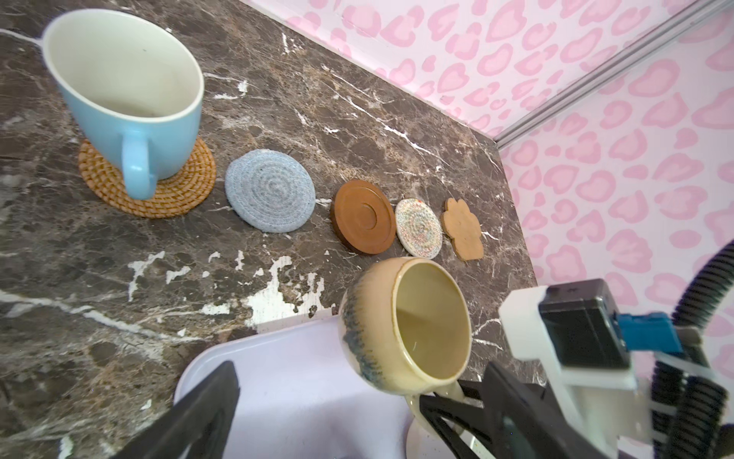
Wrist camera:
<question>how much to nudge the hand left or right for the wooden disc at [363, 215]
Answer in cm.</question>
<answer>1.3 centimeters right</answer>
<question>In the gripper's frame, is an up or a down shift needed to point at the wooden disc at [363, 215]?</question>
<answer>down</answer>
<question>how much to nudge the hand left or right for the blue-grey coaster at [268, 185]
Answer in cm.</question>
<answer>10.4 centimeters left</answer>
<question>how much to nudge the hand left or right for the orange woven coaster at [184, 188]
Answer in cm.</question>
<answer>17.4 centimeters left</answer>
